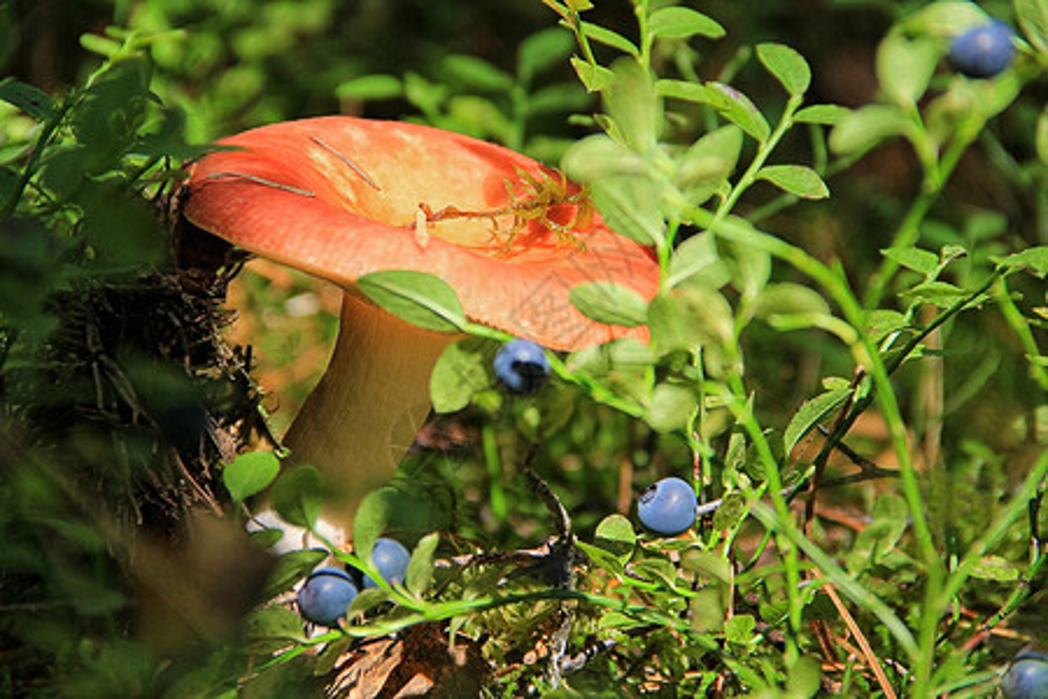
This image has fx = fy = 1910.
Which is farther out, the green leaf seen at (718, 103) or the blueberry seen at (983, 50)? Tell me briefly. -> Probably the green leaf.
Using depth, how far is the mushroom stem seen at (366, 406) from the green leaf seen at (718, 103) (centimeters)? Tell me briefly. -> About 9.4 cm.
Estimate the distance between the camera and the blueberry leaf seen at (415, 299). Use centimeters. Tell me briefly. -> It's roughly 23.4 cm from the lens.
Please tell me the depth of the mushroom stem seen at (366, 406) as seen from the camera. Use centimeters. Tell me briefly. -> It's roughly 32.9 cm from the lens.
If I'm looking through this camera, how far away is the point at (408, 252) (centimeters)? Tell me briefly. -> That's 27.5 cm.
